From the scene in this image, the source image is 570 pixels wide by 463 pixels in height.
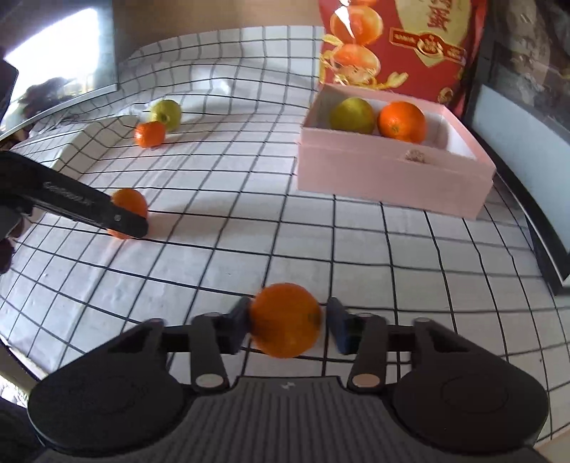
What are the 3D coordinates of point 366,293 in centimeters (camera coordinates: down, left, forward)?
(3.8, -5.6, 18.0)

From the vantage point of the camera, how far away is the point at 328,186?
0.829 ft

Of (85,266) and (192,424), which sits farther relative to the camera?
(85,266)

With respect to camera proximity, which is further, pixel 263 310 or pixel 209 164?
pixel 209 164

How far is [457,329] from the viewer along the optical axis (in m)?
0.153

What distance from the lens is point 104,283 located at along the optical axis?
0.600ft

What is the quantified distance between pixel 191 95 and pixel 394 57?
35.5 cm

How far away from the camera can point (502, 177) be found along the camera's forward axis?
0.255m

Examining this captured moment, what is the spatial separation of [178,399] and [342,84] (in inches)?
17.60

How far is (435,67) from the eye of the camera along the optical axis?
0.282 m

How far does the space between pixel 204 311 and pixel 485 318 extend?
211mm

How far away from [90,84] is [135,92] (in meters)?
0.114

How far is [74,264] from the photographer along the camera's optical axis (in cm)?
19.5

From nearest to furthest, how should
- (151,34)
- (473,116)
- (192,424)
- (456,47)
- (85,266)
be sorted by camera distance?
(192,424)
(85,266)
(456,47)
(473,116)
(151,34)

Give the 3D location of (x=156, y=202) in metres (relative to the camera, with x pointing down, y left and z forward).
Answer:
(-0.040, 0.140, 0.257)

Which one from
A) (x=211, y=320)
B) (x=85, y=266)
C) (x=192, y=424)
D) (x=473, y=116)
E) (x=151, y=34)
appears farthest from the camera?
(x=151, y=34)

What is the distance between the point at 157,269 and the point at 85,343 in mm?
87

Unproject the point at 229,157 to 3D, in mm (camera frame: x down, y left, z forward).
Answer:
(-102, 72, 317)

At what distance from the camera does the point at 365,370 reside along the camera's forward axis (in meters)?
0.060

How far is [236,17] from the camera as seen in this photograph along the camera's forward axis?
37.2 cm

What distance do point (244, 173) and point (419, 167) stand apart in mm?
183

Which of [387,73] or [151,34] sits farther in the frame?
[151,34]

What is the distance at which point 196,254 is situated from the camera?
206mm
